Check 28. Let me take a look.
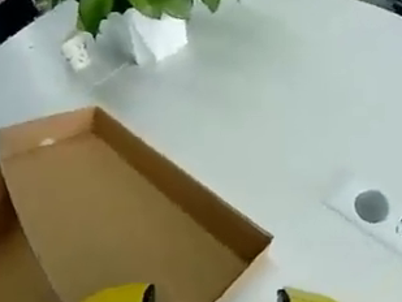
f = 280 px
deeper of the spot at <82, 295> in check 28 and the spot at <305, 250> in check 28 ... the spot at <305, 250> in check 28
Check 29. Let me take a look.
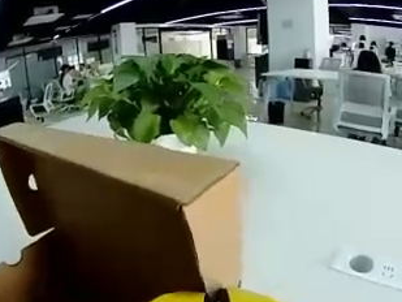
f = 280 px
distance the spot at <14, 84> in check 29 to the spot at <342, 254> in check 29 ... 7008 mm
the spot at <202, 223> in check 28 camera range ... 268 mm
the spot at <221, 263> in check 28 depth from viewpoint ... 236 mm
